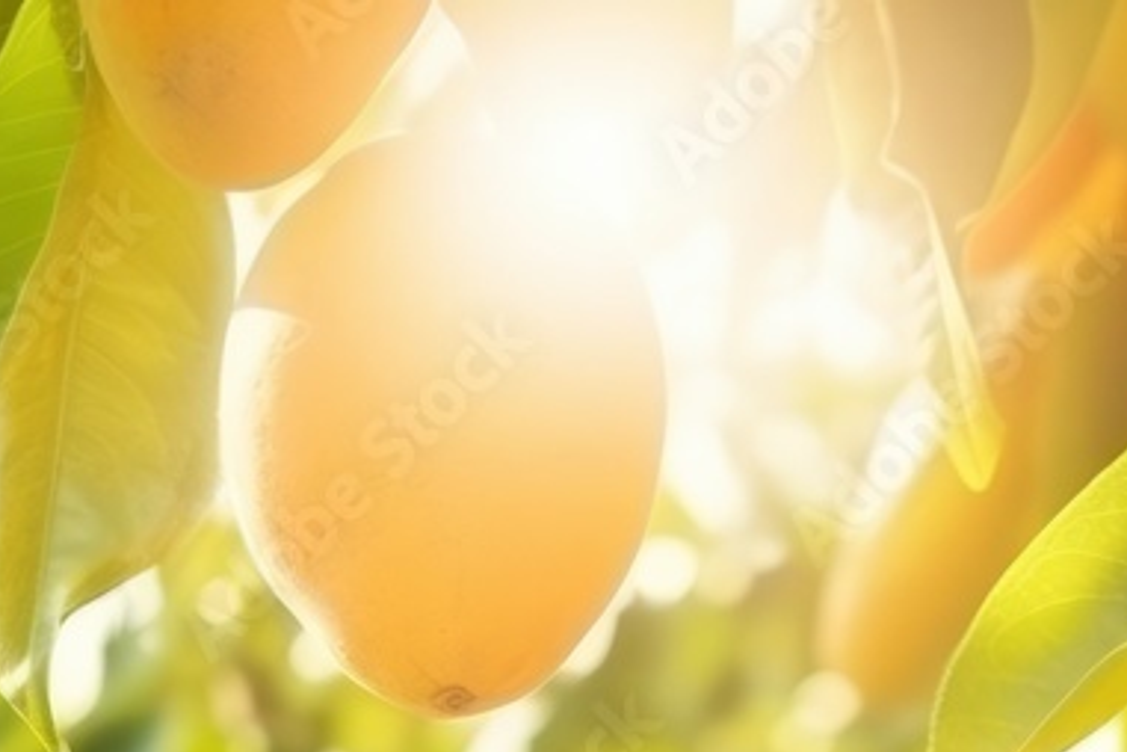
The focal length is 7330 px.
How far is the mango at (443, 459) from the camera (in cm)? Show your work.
Edges: (443, 133), (443, 715)
Actual size ≈ 10.1 cm
Size in pixels = 715 - 133 = 582 px
Depth = focal length · actual size / size in pixels = 7330 · 10.1 / 582 = 127.2 cm
